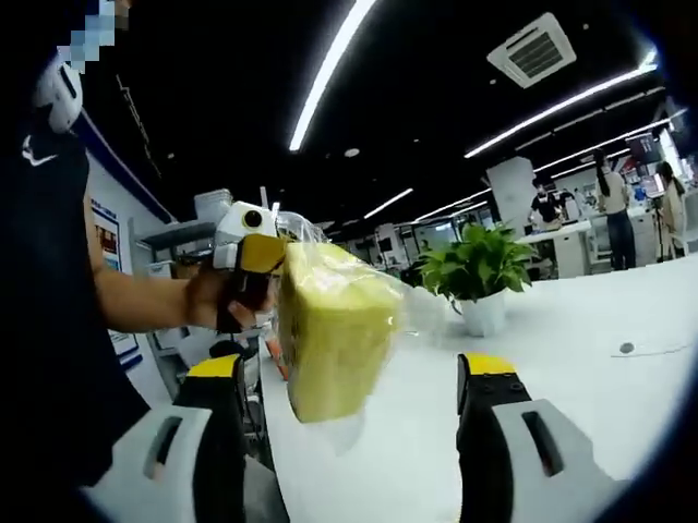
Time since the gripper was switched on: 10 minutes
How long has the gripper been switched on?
The gripper has been switched on for 10 minutes.

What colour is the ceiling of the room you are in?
The ceiling is black.

What's the distance to point x=407, y=360 from the camera position?
about 62.4 centimetres

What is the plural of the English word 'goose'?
Geese

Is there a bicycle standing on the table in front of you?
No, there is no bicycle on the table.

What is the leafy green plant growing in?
The leafy green plant is in a white pot.

